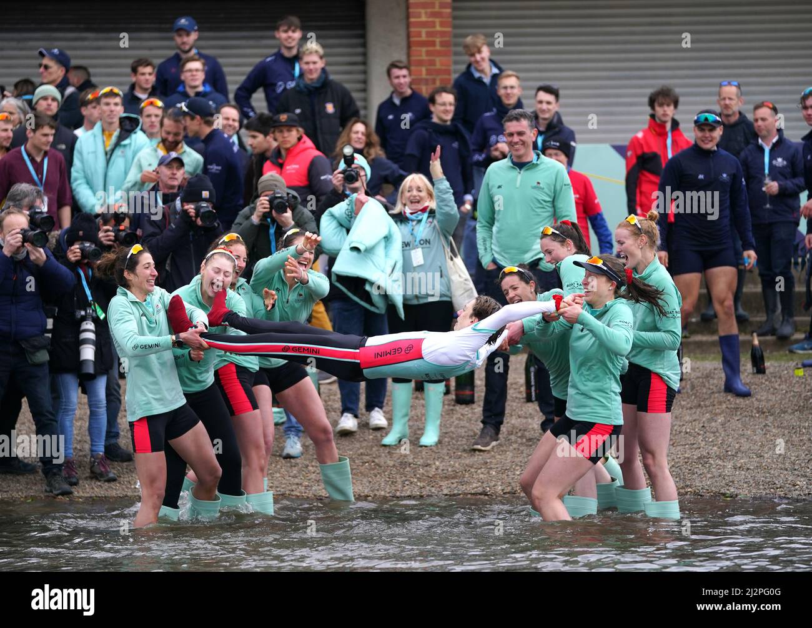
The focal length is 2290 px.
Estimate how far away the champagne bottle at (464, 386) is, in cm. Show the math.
Edges: (464, 373), (464, 405)
Real size ≈ 29.9 cm
Size in pixels = 405 - 373 = 32 px
Depth = focal length × real size / size in pixels = 2290 × 29.9 / 32 = 2139.7 cm
